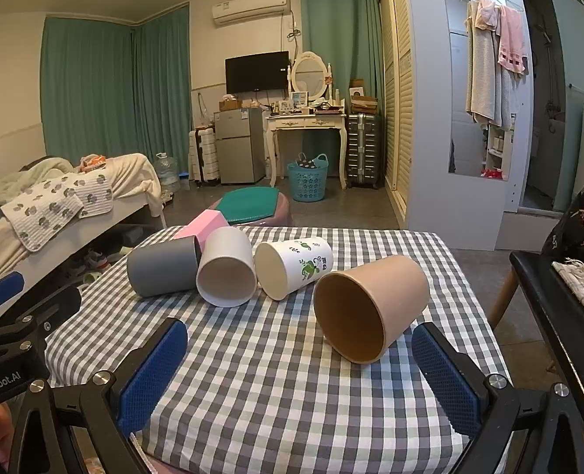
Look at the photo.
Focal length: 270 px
Pixel x=293, y=233 nearer to the lens than pixel x=254, y=159?
1. Yes 2. No
1. Yes
Give me the depth of pixel x=336, y=92.
1. 2.42 meters 2. 1.58 meters 3. 5.69 meters 4. 3.71 meters
1. 2.42 meters
camera distance: pixel x=198, y=25 less than pixel x=307, y=173?
1. No 2. Yes
1. No
Where along the depth axis is pixel x=340, y=54, counting from the camera?
1. 5.02 meters 2. 2.29 meters 3. 1.54 meters 4. 3.39 meters
2. 2.29 meters
How far does pixel x=352, y=192 lie from the point of view of this shot?
1. 2.37 meters 2. 3.83 meters 3. 1.47 meters 4. 0.91 meters
1. 2.37 meters
Estimate the true distance between pixel x=293, y=233 and pixel x=254, y=159.
1. 2.40 meters 2. 5.03 meters 3. 1.14 meters
1. 2.40 meters
